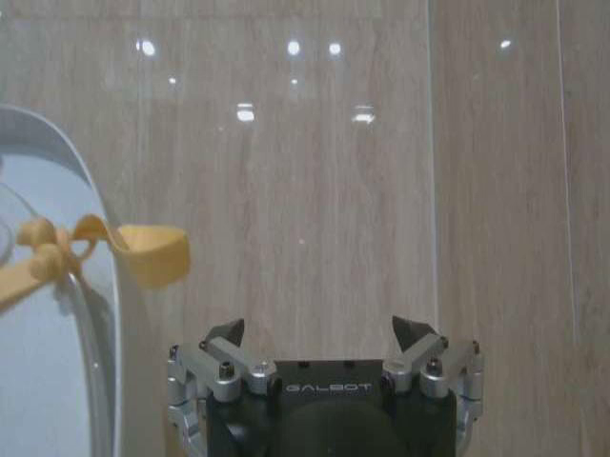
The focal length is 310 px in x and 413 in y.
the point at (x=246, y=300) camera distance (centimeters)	55.0
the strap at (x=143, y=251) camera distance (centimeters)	17.8
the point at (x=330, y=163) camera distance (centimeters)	56.9
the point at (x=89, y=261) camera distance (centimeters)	18.8
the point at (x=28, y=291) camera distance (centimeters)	17.7
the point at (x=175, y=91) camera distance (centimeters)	58.0
